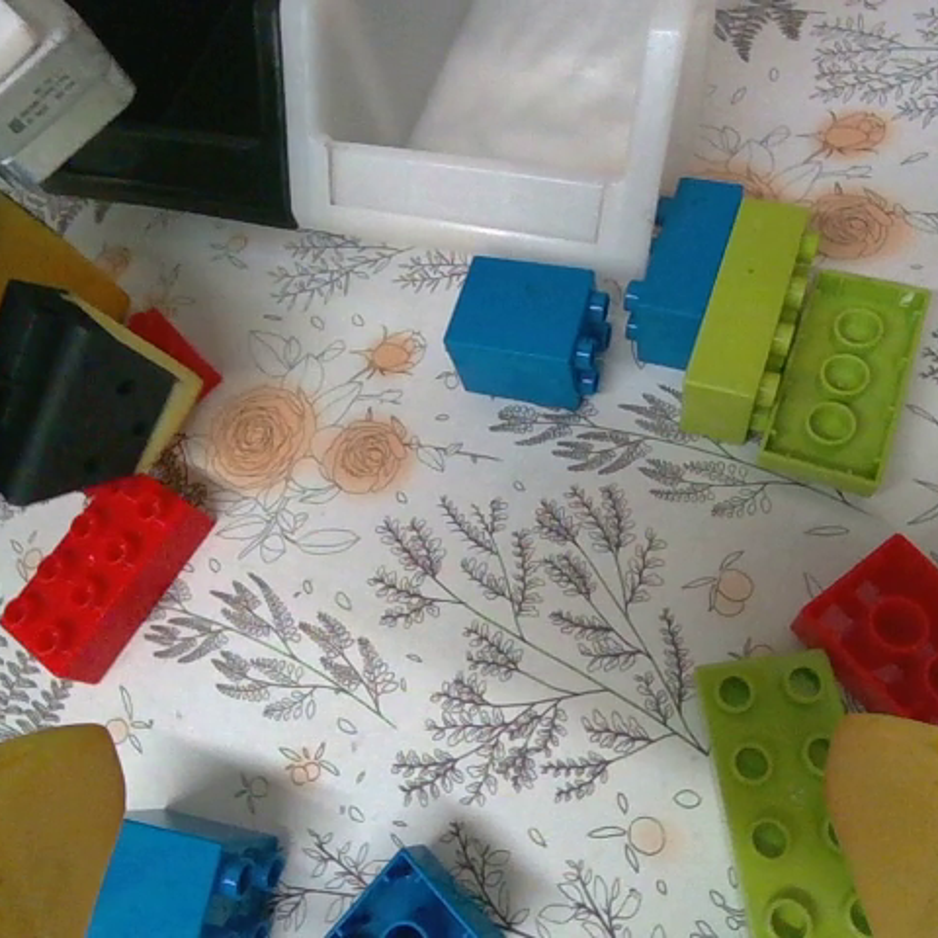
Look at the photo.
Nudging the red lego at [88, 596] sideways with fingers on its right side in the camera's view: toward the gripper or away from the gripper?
Away from the gripper
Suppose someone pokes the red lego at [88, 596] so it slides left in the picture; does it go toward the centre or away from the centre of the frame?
Away from the centre
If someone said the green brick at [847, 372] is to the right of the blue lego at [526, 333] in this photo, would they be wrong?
No
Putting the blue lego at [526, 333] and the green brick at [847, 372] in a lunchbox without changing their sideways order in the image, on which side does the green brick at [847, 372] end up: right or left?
Right
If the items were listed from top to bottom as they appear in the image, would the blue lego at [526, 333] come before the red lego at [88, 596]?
Yes
